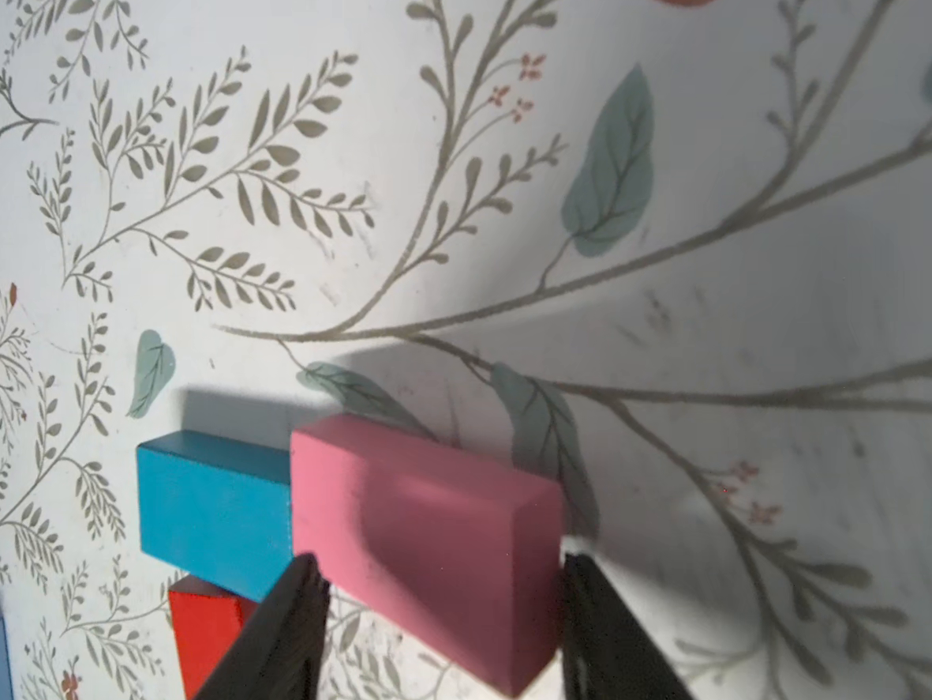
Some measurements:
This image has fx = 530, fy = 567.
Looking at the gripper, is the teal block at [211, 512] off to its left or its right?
left
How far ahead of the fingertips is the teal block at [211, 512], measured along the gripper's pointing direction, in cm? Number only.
3.2
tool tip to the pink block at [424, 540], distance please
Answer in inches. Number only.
0.4
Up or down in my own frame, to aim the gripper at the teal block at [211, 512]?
down
